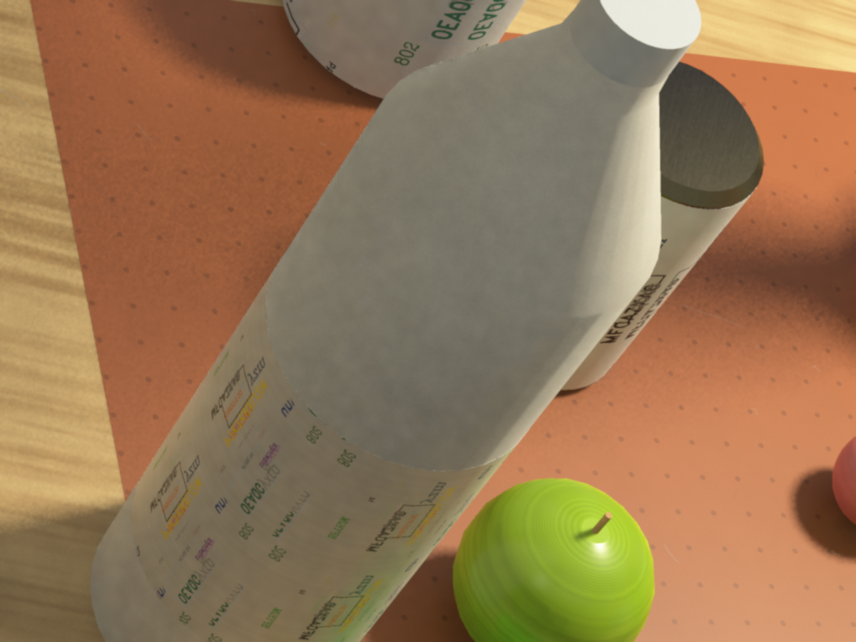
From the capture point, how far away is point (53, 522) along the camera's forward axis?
999mm

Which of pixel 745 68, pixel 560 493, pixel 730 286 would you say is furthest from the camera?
pixel 745 68

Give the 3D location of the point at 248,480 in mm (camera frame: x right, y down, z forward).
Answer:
(-53, 47, 897)

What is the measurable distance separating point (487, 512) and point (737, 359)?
190mm

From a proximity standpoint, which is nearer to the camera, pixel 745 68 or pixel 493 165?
pixel 493 165

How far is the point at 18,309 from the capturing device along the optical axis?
1.04 m

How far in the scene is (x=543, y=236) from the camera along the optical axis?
0.80 m

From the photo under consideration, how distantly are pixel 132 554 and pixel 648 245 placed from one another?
22.0 centimetres

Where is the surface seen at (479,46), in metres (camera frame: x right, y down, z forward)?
(0.019, -0.104, 1.158)

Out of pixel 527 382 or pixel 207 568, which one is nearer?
pixel 527 382

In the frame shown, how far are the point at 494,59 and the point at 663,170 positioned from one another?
233 mm

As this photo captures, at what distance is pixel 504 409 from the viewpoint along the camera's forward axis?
852 mm

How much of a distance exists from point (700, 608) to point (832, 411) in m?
0.12

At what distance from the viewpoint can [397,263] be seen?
818mm

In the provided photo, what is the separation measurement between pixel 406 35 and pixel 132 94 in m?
0.10

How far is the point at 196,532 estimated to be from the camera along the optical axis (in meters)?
0.92

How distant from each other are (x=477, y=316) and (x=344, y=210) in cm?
5.0

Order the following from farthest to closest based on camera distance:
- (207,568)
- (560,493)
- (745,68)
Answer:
(745,68) > (560,493) > (207,568)

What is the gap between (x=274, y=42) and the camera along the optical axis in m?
1.17

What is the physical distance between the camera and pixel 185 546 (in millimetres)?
931

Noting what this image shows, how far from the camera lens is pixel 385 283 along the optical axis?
2.704ft

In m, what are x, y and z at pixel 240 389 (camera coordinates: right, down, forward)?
(-0.055, 0.020, 0.891)

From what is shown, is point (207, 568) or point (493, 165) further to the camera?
point (207, 568)
